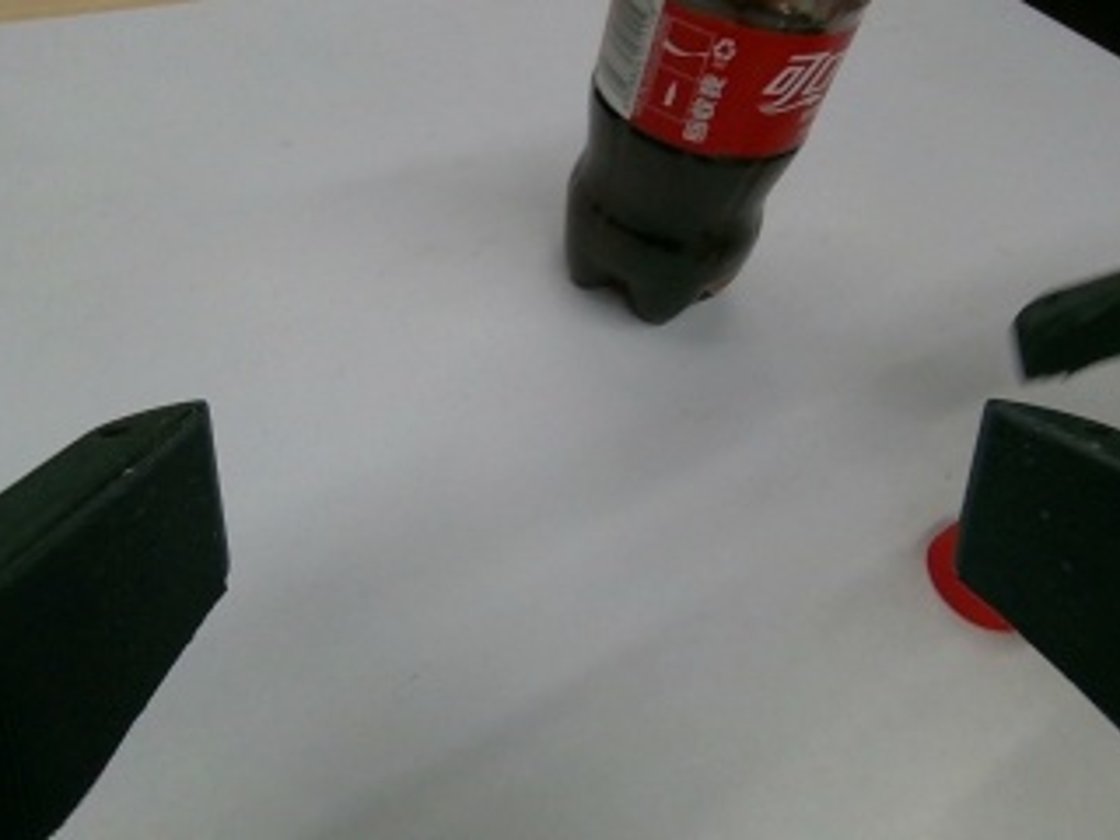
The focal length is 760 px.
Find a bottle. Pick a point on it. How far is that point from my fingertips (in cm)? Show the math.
Where the fingertips would meet: at (607, 434), depth ≈ 11.2 cm
Bottle: at (715, 68), depth ≈ 17.9 cm
Forward = object depth - fingertip depth = 17.9 - 11.2 = 6.7 cm
Right of the fingertips ≈ 3.2 cm
Down from the fingertips ≈ -8.6 cm
Total distance = √(forward² + right² + down²) = √(6.7² + 3.2² + (-8.6)²) = 11.4 cm
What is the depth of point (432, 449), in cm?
20.8
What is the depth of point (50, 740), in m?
0.064
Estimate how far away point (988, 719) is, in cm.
18.6
